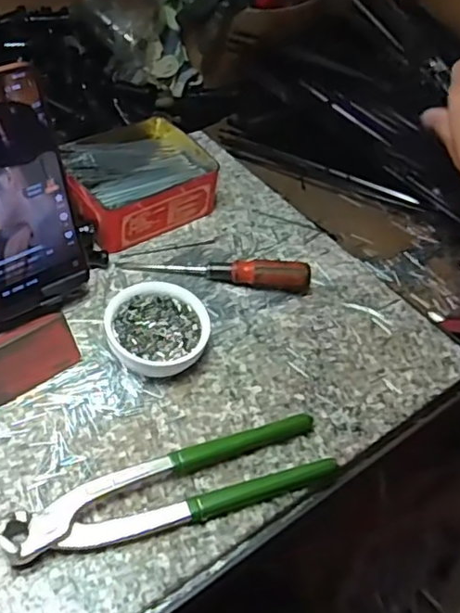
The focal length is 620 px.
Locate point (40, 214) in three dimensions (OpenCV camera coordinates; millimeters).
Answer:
(-133, -64, 418)

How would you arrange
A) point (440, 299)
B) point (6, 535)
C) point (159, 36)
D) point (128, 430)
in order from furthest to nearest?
point (159, 36) → point (440, 299) → point (128, 430) → point (6, 535)

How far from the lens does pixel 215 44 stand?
687 millimetres

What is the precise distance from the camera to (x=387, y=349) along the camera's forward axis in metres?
0.493

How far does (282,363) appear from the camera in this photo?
18.40 inches

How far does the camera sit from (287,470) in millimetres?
406

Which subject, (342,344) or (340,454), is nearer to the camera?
(340,454)

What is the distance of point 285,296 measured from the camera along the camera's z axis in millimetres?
510

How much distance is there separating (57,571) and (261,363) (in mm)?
191

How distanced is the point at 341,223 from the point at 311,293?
0.496 ft

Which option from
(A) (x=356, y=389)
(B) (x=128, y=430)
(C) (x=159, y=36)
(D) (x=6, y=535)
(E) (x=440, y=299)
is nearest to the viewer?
(D) (x=6, y=535)

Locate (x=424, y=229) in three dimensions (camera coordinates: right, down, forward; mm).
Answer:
(191, -79, 636)

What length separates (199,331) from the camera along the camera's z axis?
17.47 inches

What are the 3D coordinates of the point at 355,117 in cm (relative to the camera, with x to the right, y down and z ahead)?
(13.2, -20.1, 65.1)

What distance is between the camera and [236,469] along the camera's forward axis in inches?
16.04

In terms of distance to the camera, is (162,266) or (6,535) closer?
(6,535)

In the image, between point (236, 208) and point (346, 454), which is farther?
point (236, 208)

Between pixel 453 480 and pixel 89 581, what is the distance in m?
0.614

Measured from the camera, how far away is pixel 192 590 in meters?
0.363

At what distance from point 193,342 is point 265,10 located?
0.436 m

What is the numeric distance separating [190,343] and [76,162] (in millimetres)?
195

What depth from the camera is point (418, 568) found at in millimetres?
880

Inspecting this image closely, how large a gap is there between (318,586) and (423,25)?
0.710 meters
